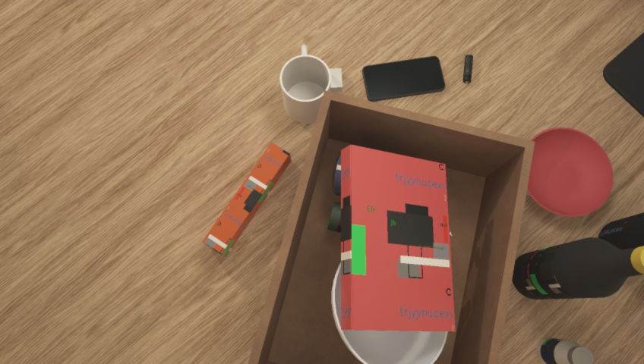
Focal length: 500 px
Input: camera to the block @ (336, 80) distance pls
Answer in a sentence.
Output: The distance between the camera and the block @ (336, 80) comes out to 877 mm.
Input: Tell me the distance between the spot at (15, 325) and the block @ (336, 80). Use a full sentence.
Output: The direct distance between the spot at (15, 325) and the block @ (336, 80) works out to 654 mm.
Input: Which one is less deep in the scene, the bottle @ (576, 270) or the bowl @ (569, 172)? Use a full sentence.
Output: The bottle @ (576, 270) and the bowl @ (569, 172) differ in depth, and the closer of them is the bottle.
Input: is the spot at (324, 337) further away than 610 mm from cam
(Y/N)
Output: Y
Input: what is distance of the phone @ (403, 78) to the camera
Tell me briefly.
Output: The phone @ (403, 78) is at a depth of 891 mm.
